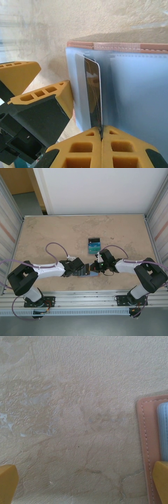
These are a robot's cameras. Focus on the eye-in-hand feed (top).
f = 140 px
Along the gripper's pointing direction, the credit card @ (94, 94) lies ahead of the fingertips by 28mm.
